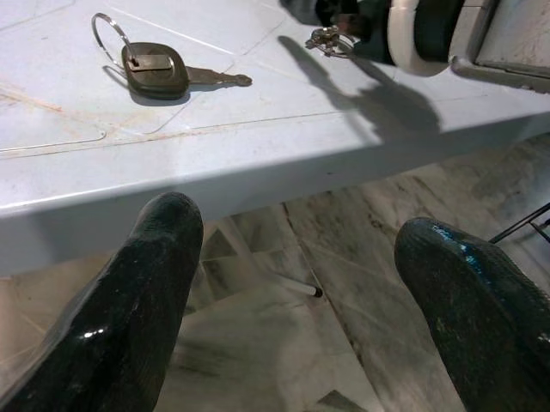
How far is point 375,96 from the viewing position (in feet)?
0.85

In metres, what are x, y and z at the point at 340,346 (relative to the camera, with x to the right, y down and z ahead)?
(0.165, 0.369, 0.890)

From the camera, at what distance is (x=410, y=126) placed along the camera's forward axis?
0.800 feet

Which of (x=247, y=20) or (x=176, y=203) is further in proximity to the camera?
(x=247, y=20)

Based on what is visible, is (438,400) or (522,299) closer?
(522,299)

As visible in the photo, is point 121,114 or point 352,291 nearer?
point 121,114

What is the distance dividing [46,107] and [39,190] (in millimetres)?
51

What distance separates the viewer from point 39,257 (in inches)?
5.83

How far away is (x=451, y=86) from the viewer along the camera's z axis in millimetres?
316

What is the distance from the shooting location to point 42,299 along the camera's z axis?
81.0cm

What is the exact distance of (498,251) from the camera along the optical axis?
72mm

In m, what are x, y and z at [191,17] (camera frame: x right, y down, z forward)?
(-0.065, -0.142, 0.265)

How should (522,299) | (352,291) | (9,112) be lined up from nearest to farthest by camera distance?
1. (522,299)
2. (9,112)
3. (352,291)

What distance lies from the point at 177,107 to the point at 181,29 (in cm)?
9.6

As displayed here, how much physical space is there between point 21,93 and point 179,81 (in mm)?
74

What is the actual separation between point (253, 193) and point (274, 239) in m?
0.83

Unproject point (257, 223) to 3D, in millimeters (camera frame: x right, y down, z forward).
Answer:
(-57, 61, 1041)

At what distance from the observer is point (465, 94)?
313mm

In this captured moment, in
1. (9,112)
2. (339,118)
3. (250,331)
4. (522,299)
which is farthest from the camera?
(250,331)

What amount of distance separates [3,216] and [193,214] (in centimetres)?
8.2

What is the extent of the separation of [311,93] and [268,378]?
2.513 feet

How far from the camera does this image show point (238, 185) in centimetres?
18.5

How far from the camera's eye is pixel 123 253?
6.7cm
